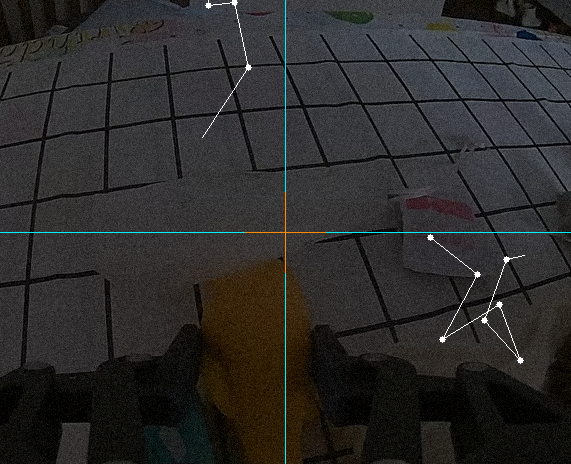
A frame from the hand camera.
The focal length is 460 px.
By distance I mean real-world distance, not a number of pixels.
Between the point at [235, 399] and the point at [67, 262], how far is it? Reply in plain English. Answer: I'd say 107mm.
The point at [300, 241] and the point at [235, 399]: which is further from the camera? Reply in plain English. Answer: Looks like the point at [300, 241].
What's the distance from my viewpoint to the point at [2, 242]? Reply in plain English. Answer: About 195mm from the camera.
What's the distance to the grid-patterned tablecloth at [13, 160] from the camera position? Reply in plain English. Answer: Around 227mm.
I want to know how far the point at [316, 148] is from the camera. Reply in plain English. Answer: 252mm or so.
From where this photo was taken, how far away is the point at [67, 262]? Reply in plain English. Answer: Its depth is about 194mm.
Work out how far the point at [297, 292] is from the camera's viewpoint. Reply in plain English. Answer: Somewhere near 152mm.
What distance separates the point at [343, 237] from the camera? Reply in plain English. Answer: The point at [343, 237] sits about 218mm away.
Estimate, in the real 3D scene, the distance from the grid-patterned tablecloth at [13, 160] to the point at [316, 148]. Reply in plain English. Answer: 171mm
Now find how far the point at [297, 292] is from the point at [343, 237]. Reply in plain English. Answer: The distance is about 72mm.
